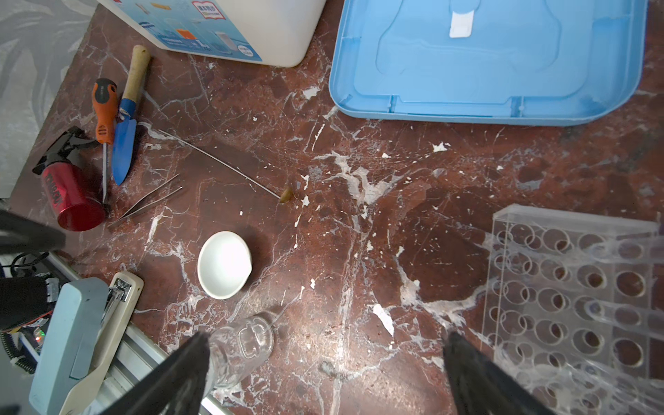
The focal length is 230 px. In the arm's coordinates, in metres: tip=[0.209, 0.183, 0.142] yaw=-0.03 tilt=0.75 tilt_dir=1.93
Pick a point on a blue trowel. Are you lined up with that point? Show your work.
Blue trowel: pixel (123, 144)
Going straight down, the gripper lands at: (368, 297)
Error right in the image ≈ -0.359 m
Error up in the image ≈ 0.196 m
Image right, in the arm's axes = (cos(yaw), sin(yaw)) = (cos(-0.03), sin(-0.03)) = (1.000, -0.030)
Image up, in the arm's axes = (-sin(yaw), cos(yaw)) = (0.030, 1.000)
Move = error right × image right + error up × image up = -0.359 × (1.000, -0.030) + 0.196 × (0.030, 1.000) = (-0.353, 0.207) m
Target = tip + move = (0.209, 0.183) + (-0.353, 0.207) = (-0.144, 0.390) m
Distance to move = √((-0.353)² + 0.207²) = 0.409 m
Lined up (within 0.02 m)? 0.409 ≥ 0.02, so no
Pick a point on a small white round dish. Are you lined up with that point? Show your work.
Small white round dish: pixel (223, 263)
Going straight down, the gripper lands at: (368, 297)
Error right in the image ≈ -0.157 m
Error up in the image ≈ 0.029 m
Image right, in the arm's axes = (cos(yaw), sin(yaw)) = (cos(-0.03), sin(-0.03)) = (1.000, -0.030)
Image up, in the arm's axes = (-sin(yaw), cos(yaw)) = (0.030, 1.000)
Move = error right × image right + error up × image up = -0.157 × (1.000, -0.030) + 0.029 × (0.030, 1.000) = (-0.156, 0.034) m
Target = tip + move = (0.209, 0.183) + (-0.156, 0.034) = (0.053, 0.217) m
Distance to move = √((-0.156)² + 0.034²) = 0.160 m
Lined up (within 0.02 m)? 0.160 ≥ 0.02, so no
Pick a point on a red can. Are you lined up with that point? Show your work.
Red can: pixel (68, 194)
Going straight down, the gripper lands at: (368, 297)
Error right in the image ≈ -0.400 m
Error up in the image ≈ 0.118 m
Image right, in the arm's axes = (cos(yaw), sin(yaw)) = (cos(-0.03), sin(-0.03)) = (1.000, -0.030)
Image up, in the arm's axes = (-sin(yaw), cos(yaw)) = (0.030, 1.000)
Move = error right × image right + error up × image up = -0.400 × (1.000, -0.030) + 0.118 × (0.030, 1.000) = (-0.396, 0.130) m
Target = tip + move = (0.209, 0.183) + (-0.396, 0.130) = (-0.187, 0.313) m
Distance to move = √((-0.396)² + 0.130²) = 0.417 m
Lined up (within 0.02 m)? 0.417 ≥ 0.02, so no
